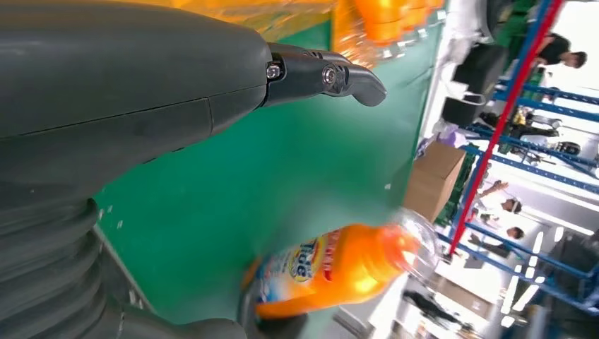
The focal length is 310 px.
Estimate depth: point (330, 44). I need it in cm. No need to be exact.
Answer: 40 cm
